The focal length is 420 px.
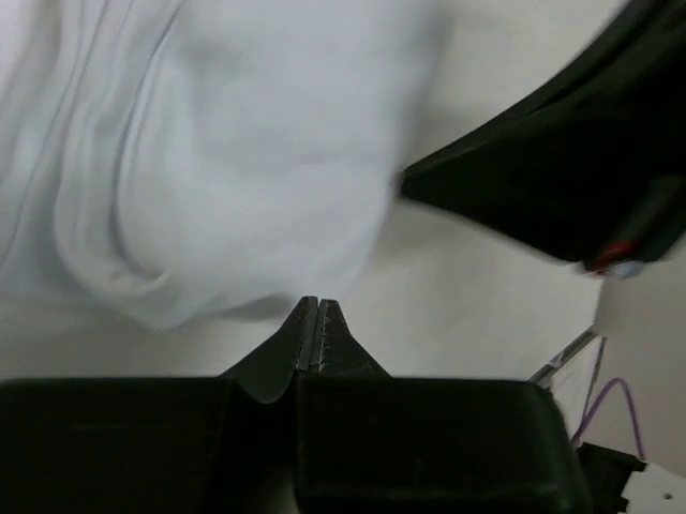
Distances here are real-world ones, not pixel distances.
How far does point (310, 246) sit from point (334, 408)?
0.195m

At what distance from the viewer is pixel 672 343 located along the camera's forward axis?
614 mm

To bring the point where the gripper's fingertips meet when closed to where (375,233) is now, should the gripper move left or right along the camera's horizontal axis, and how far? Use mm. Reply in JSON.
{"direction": "right", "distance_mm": 30}

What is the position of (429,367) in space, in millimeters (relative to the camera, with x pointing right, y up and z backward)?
(78, -88, -348)

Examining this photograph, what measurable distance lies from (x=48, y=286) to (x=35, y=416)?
5.50 inches

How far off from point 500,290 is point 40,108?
37.5 cm

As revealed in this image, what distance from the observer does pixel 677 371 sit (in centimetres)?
62.3

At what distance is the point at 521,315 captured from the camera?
0.452 metres

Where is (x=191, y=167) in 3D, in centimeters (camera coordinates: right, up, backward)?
(-5.9, 3.8, -17.2)

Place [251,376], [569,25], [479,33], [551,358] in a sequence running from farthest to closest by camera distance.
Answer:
1. [551,358]
2. [569,25]
3. [479,33]
4. [251,376]

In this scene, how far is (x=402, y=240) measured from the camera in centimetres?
27.9

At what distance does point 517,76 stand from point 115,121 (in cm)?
29.3

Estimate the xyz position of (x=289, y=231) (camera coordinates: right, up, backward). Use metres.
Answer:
(-0.023, 0.015, -0.214)

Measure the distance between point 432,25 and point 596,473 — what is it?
1.436 feet

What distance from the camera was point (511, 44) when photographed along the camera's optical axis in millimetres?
305

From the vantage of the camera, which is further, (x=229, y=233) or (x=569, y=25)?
(x=569, y=25)

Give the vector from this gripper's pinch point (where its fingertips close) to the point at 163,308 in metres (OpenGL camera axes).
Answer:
(-0.068, -0.004, -0.029)

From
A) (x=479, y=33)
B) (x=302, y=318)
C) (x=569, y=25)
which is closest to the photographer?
(x=302, y=318)

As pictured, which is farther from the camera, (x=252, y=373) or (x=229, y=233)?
(x=229, y=233)

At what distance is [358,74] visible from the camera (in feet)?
0.713

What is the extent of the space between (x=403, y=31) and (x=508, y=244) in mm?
227

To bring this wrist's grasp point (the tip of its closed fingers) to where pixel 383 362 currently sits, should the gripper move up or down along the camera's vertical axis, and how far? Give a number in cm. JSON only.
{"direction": "down", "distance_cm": 5.6}

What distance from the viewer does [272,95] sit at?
0.188 meters

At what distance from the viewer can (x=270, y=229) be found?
0.206 meters

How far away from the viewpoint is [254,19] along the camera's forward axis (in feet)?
0.568

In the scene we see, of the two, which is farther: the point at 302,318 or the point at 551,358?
the point at 551,358

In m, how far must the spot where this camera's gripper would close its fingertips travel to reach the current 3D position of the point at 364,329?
0.133
